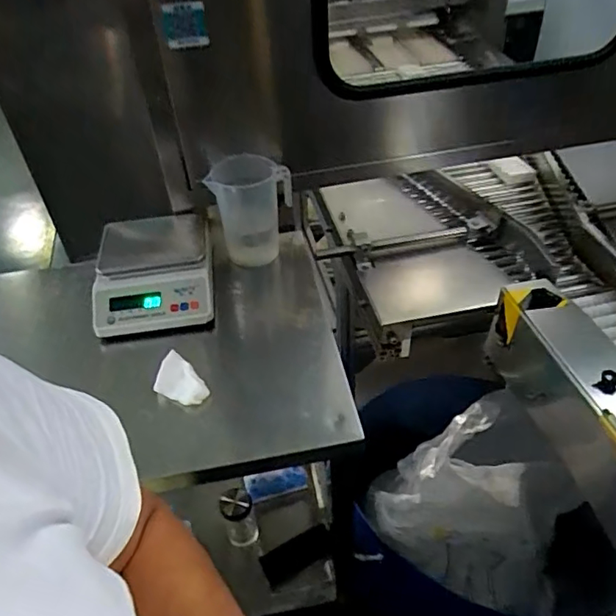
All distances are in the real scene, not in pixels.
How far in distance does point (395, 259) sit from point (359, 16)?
1.424 m

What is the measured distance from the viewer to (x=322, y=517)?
1239 millimetres

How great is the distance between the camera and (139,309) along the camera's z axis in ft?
2.924

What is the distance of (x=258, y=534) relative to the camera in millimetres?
1242

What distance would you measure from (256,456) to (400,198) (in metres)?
0.710

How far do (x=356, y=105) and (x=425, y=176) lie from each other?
10.02 inches

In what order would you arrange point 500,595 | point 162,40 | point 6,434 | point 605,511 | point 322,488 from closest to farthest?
1. point 6,434
2. point 162,40
3. point 605,511
4. point 500,595
5. point 322,488

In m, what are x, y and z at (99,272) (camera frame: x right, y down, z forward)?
(-0.347, -0.059, 0.916)

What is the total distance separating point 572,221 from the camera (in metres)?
1.073

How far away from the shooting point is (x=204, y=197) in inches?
39.14

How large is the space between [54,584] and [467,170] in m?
1.208

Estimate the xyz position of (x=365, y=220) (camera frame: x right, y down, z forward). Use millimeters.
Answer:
(133, -202, 1264)

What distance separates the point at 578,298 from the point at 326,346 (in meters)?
0.456

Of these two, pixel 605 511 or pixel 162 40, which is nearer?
pixel 162 40

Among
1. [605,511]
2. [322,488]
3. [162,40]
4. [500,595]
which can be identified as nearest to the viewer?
[162,40]

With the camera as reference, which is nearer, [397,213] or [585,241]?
[585,241]

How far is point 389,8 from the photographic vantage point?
1857mm

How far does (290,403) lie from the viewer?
31.51 inches

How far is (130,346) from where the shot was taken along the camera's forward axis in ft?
2.881

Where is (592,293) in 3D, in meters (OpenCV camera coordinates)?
(0.500, -0.025, 0.970)

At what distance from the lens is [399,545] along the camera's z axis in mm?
1050

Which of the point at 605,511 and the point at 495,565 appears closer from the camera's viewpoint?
the point at 605,511

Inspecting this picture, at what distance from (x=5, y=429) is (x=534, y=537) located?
1.009m
